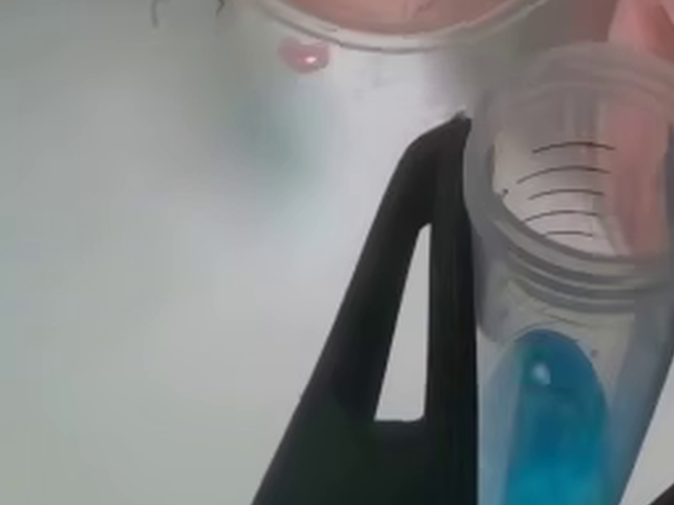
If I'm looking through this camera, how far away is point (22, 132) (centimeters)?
Looks like 23.6 cm.
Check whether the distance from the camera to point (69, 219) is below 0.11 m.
No.
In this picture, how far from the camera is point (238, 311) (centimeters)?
About 27.0 cm.
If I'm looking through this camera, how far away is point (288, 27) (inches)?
Roughly 9.4 in.
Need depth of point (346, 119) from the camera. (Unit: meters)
Its depth is about 0.253 m.
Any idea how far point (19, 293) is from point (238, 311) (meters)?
~0.059 m
